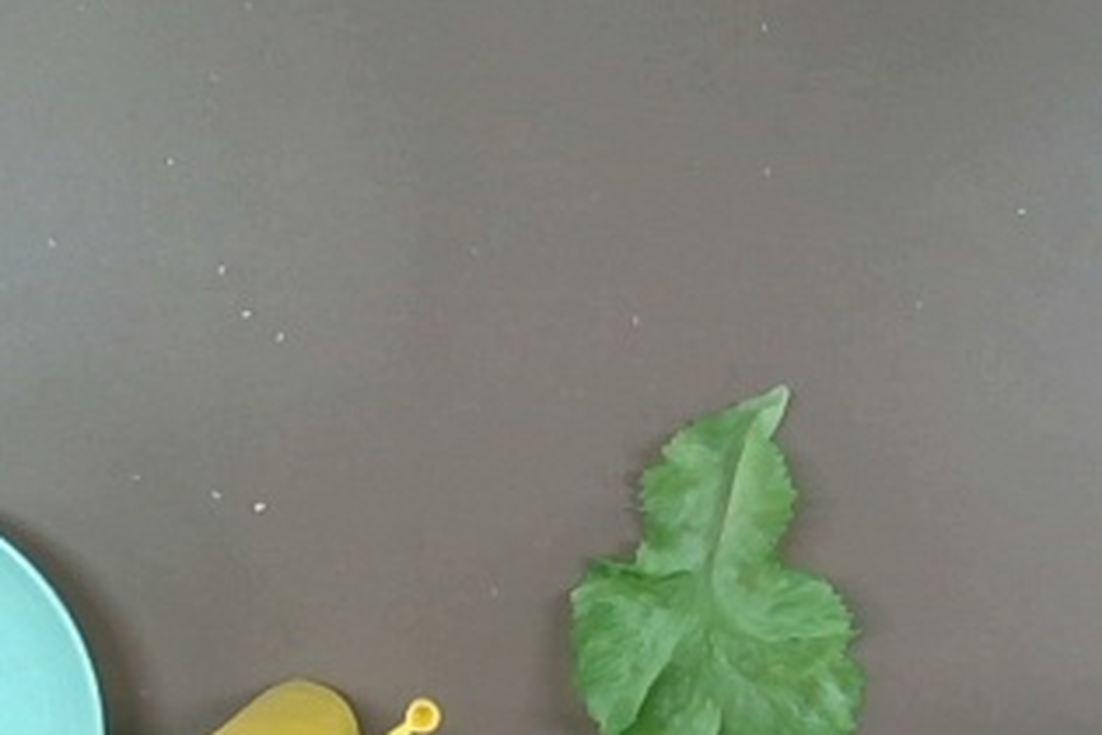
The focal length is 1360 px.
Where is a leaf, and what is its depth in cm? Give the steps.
Pixel: (715, 673)
Edges: (576, 646), (819, 578)
Apparent size = √((819 - 576)² + (646 - 578)²) = 252 px
Physical size ≈ 9.7 cm
Distance from the camera = focal length × physical size / apparent size = 1360 × 9.7 / 252 = 52.3 cm
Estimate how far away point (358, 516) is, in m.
0.54
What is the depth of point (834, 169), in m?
0.53
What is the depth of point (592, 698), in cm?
52.6
